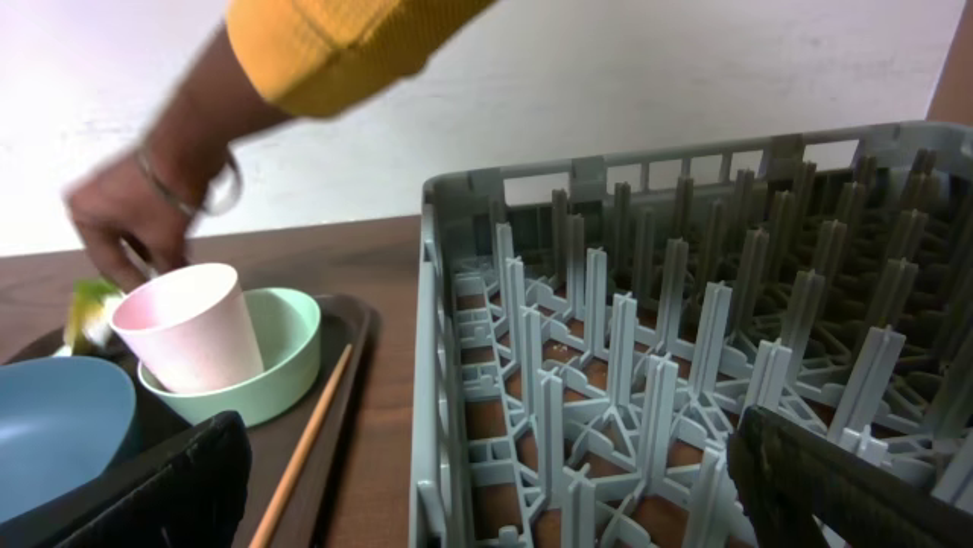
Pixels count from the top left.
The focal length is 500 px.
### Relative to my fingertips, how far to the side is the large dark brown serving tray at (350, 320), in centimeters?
left: 11.8

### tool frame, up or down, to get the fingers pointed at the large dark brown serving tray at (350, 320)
down

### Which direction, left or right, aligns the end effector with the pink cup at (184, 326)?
left

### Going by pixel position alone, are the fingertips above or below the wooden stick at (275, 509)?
Above

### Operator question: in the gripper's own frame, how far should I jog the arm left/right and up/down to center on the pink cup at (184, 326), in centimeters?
left: 18.7, down: 8.7

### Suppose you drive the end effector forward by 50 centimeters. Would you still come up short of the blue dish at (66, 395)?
No

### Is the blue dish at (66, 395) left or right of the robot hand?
left

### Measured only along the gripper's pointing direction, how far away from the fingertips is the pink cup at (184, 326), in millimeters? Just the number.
192

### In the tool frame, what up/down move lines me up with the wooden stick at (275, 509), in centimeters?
down: 16.9

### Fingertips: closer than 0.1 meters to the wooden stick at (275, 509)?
No

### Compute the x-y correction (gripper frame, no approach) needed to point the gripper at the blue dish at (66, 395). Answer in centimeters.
left: 29.1, down: 14.8

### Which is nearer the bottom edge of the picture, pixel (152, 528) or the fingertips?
Pixel (152, 528)

